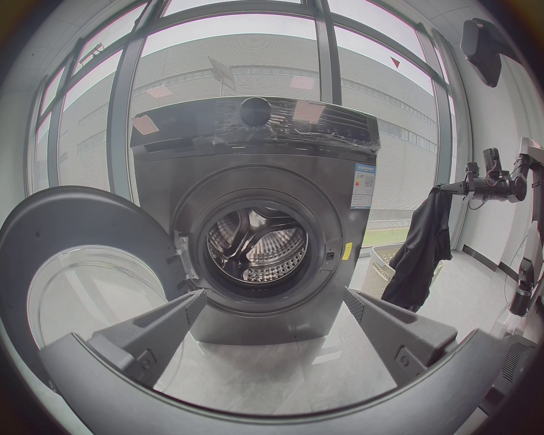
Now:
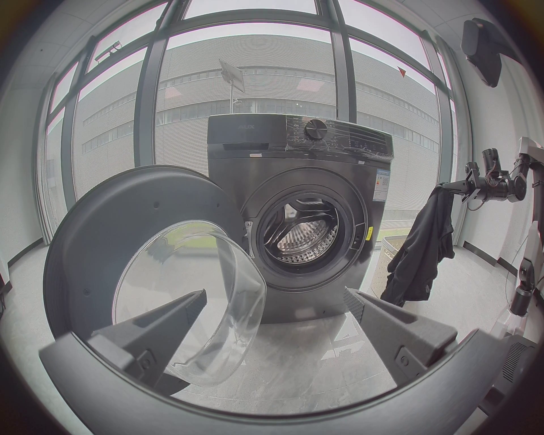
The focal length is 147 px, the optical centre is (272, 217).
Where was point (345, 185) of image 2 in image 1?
[307, 188]
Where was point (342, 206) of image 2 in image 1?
[307, 218]
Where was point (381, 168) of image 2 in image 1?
[361, 162]
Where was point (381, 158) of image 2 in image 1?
[360, 148]
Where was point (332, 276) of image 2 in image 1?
[300, 301]
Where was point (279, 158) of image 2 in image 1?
[209, 155]
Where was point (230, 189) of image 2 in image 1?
[158, 199]
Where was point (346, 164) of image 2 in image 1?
[308, 157]
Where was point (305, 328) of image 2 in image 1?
[274, 352]
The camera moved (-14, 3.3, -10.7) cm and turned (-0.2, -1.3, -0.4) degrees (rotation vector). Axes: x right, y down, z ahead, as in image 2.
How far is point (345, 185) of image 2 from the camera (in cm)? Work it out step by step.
Same point in image 1: (307, 188)
Lens distortion: too large to triangulate
Depth by eye ≈ 41.9 cm
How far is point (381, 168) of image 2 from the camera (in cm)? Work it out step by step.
Same point in image 1: (361, 162)
Lens distortion: too large to triangulate
Depth by eye ≈ 40.1 cm
